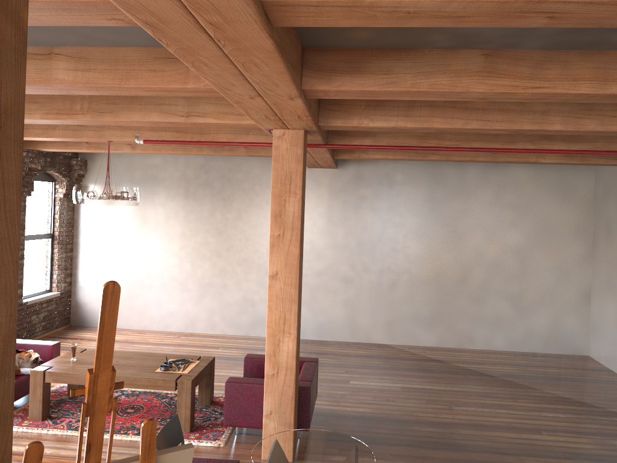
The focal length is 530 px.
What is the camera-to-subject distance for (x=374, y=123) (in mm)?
4869

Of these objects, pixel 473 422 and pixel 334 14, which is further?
pixel 473 422

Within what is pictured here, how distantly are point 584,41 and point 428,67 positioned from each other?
0.90 m

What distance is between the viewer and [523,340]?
9256mm

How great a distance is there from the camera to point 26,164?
8287mm

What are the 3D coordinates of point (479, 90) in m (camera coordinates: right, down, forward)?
(1.08, -0.73, 3.35)

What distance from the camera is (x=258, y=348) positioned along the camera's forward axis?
8898 millimetres

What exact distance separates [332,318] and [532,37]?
23.5ft

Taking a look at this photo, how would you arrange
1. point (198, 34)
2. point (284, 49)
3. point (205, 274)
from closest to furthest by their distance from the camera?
1. point (198, 34)
2. point (284, 49)
3. point (205, 274)

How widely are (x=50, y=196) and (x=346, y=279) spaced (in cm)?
551

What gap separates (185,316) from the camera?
9.81 meters

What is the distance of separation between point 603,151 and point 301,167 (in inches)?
125

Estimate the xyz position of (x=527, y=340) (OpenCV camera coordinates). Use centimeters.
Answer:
(380, 232, 925)

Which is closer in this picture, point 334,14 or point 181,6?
point 181,6

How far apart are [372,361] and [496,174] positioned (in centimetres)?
387

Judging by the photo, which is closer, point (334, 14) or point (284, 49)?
point (334, 14)

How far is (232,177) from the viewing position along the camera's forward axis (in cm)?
975

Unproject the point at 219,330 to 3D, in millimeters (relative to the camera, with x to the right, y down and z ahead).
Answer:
(-1625, 2263, 9758)

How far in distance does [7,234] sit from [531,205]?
9.50m

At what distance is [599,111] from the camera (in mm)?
4687

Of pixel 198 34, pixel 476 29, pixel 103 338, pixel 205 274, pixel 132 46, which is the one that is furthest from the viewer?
pixel 205 274

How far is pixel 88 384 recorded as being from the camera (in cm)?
147

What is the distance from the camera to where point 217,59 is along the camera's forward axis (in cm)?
267
